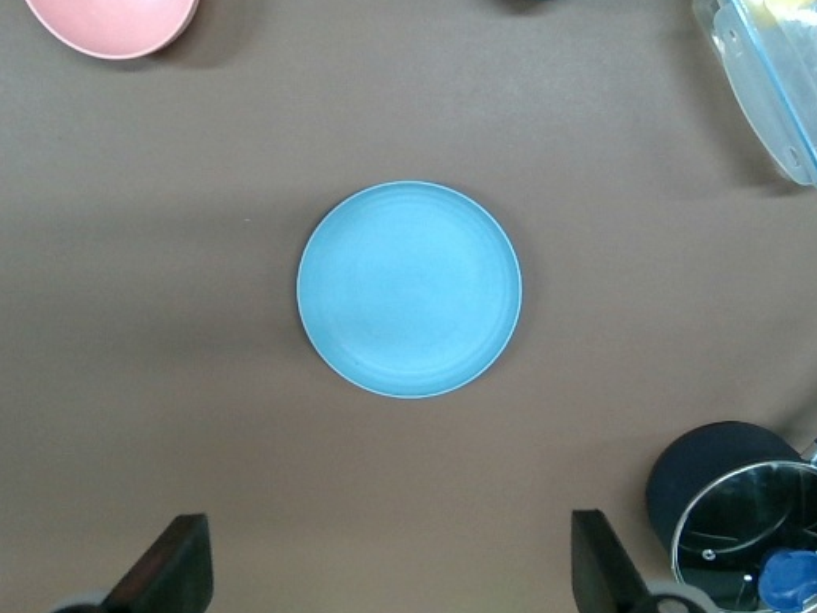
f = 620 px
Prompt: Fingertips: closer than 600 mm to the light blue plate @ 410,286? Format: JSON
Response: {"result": true}

